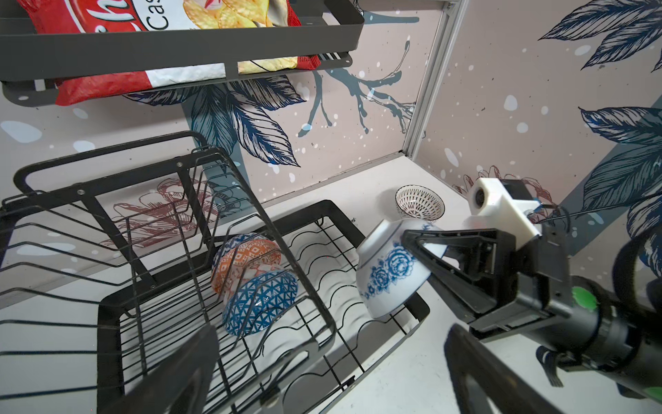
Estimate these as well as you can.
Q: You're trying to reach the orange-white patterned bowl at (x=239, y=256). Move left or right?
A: left
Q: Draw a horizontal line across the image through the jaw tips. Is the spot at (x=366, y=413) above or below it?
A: below
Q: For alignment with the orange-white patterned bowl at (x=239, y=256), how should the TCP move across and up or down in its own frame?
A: 5.3 in left, 5.6 in down
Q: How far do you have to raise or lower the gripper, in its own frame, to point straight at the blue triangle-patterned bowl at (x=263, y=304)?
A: 8.0 in down
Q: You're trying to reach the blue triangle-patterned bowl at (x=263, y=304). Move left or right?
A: left
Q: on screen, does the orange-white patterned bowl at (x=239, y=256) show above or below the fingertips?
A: above
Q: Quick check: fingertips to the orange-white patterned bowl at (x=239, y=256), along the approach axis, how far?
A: 8.8 in
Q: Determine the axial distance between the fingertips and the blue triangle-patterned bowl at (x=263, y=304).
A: 7.6 in
